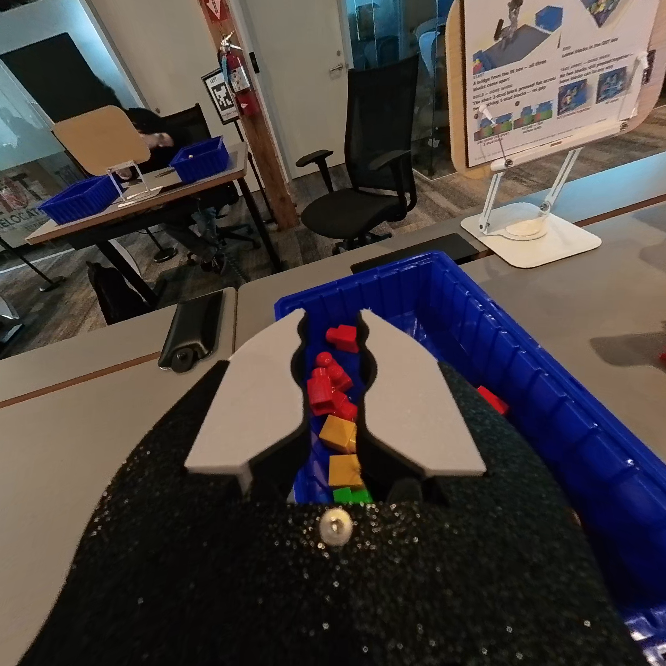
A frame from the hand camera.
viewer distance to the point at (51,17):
2395 mm
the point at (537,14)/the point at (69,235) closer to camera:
The point at (537,14)
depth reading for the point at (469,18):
374 mm
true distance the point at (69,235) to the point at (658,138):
4280 mm
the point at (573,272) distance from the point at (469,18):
406 mm
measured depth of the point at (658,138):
2264 mm
